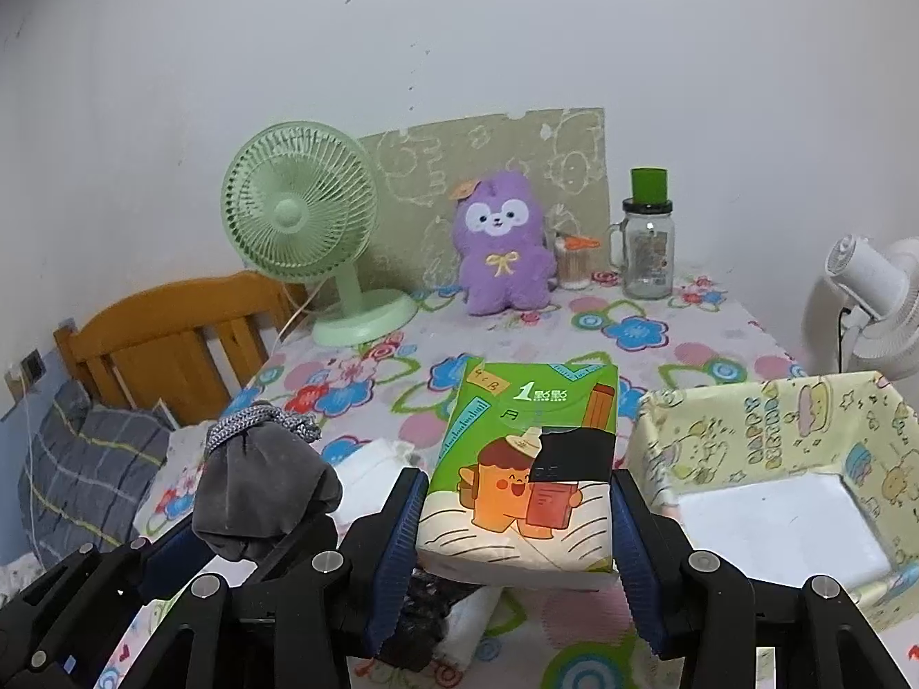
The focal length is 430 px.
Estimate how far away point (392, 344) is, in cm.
56.3
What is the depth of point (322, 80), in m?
0.529
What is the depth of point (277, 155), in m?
0.401
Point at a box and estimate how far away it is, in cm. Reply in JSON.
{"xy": [516, 508], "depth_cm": 10.4}
